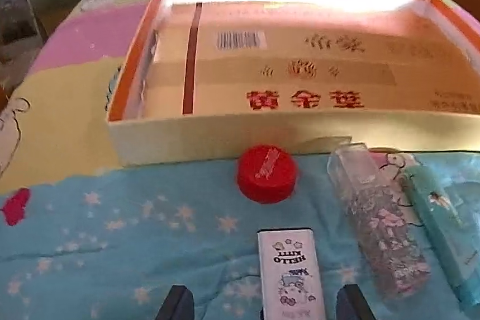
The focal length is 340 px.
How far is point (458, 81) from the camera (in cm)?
24.5
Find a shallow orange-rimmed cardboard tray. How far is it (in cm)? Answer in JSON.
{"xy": [305, 64], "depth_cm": 23.3}
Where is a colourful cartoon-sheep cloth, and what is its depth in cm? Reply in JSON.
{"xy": [69, 248], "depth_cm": 14.8}
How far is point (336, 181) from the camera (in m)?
0.175
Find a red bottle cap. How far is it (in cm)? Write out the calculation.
Position in the image: (268, 170)
Edge pixels: (237, 174), (296, 174)
Span in pixels = 296 - 237 = 59 px
Real span: about 2.9 cm
Depth = focal length * real span / span in pixels = 340 * 2.9 / 59 = 16.7 cm
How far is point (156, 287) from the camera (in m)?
0.142
